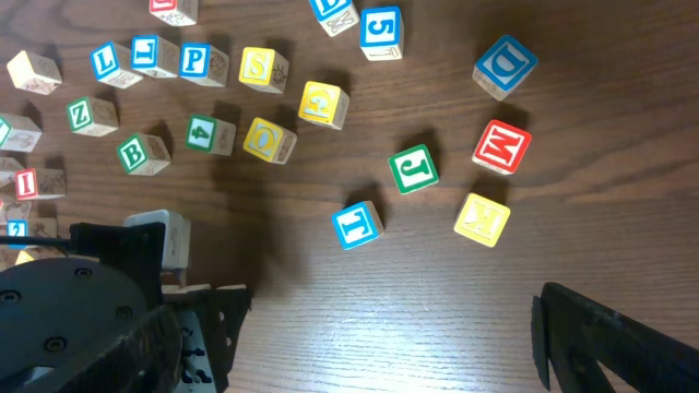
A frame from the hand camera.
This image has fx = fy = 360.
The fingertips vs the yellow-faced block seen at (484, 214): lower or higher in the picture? Lower.
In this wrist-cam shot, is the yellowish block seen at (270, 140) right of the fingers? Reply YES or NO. NO.
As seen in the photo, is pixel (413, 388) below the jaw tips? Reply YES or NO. YES.
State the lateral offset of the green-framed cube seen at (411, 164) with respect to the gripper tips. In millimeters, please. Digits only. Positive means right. 47
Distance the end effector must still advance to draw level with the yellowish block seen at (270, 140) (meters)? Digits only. 0.215
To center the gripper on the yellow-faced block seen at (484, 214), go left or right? right
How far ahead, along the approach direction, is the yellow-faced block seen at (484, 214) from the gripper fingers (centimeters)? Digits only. 15.1
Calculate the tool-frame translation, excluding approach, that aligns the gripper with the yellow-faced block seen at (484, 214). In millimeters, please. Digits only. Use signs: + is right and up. 97, -45
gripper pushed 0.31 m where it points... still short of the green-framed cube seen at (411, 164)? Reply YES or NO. NO.
